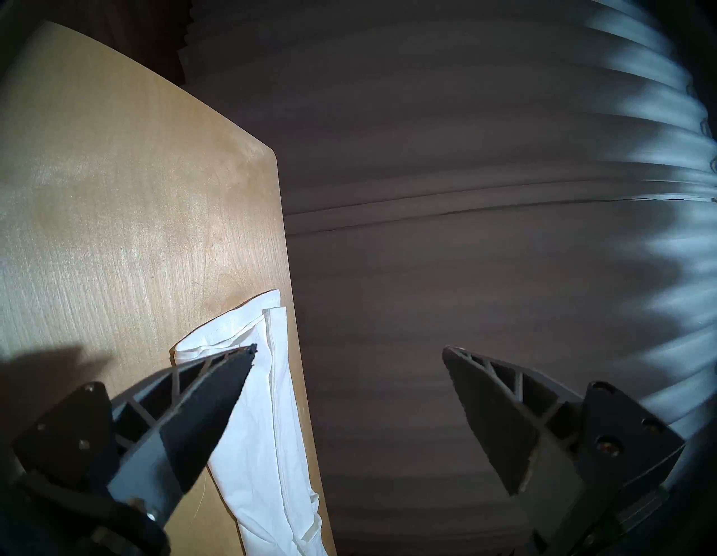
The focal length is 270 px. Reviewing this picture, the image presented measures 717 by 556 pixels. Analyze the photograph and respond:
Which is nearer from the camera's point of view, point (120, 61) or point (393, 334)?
point (120, 61)

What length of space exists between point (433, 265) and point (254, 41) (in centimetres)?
120.2

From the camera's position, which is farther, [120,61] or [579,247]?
[579,247]

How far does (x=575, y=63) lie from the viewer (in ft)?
2.64

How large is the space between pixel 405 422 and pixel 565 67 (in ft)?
4.97

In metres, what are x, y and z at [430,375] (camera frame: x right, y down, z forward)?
(0.283, 0.370, 0.990)

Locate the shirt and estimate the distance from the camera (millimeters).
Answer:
(271,427), 387 millimeters

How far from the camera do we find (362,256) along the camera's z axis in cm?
101.0

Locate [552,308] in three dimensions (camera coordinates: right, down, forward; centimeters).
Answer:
(70.8, 11.4, 90.0)

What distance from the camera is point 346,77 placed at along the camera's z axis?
0.96m

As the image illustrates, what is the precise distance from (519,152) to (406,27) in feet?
2.12

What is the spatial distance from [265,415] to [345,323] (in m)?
0.67

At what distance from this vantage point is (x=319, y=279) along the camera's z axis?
1.05 m

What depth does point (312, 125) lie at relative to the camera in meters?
1.00

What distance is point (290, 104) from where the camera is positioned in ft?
3.29

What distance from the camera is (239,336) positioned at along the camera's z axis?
1.116ft

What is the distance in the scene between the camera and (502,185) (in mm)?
902
